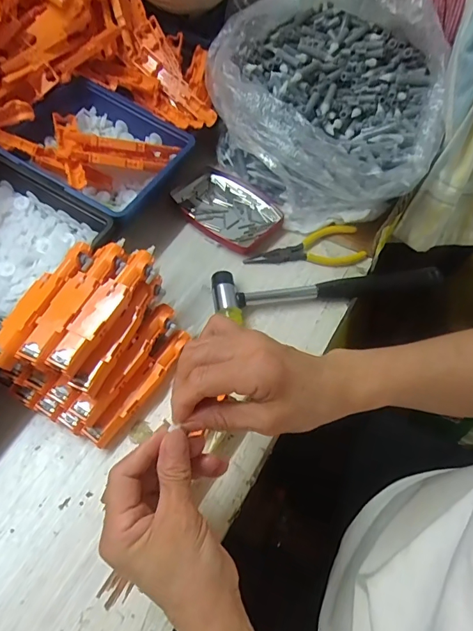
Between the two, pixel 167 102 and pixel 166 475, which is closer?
pixel 166 475

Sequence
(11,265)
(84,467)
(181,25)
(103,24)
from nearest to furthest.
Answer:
1. (84,467)
2. (11,265)
3. (103,24)
4. (181,25)

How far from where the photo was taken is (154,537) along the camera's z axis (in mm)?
231

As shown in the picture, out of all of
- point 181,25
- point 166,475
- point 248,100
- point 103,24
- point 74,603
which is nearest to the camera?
point 166,475

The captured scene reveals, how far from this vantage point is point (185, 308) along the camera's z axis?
412 millimetres

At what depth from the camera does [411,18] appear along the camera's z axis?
1.496ft

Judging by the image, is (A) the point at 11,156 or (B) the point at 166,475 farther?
(A) the point at 11,156

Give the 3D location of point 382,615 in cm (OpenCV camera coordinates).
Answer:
(10.1, 20.8, 29.1)

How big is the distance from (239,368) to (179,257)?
9.29 inches

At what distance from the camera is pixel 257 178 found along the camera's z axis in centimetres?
48.4

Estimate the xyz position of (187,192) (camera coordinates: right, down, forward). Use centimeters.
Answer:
(-5.8, -14.7, 50.2)

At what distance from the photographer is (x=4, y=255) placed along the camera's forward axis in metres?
0.404

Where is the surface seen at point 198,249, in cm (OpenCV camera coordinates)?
(-4.2, -7.2, 46.1)

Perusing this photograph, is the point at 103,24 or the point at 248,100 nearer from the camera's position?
the point at 248,100

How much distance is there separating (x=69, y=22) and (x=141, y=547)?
1.755ft

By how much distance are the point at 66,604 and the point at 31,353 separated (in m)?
0.177

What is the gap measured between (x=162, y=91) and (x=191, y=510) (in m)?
0.464

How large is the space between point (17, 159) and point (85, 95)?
5.01 inches

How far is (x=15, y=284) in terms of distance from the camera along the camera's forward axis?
389 mm

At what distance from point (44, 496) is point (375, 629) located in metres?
0.260

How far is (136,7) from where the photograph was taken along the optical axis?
1.729 ft

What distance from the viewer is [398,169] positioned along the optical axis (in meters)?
0.427

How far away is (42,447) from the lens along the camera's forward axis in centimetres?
34.7
